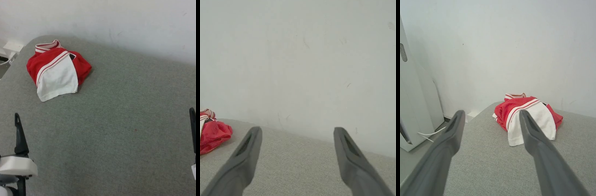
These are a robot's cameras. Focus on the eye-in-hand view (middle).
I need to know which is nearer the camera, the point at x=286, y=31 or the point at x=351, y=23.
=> The point at x=351, y=23 is nearer.
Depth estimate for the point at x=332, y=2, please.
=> About 0.416 m.
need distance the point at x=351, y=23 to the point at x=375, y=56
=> Around 0.089 m, point to point.
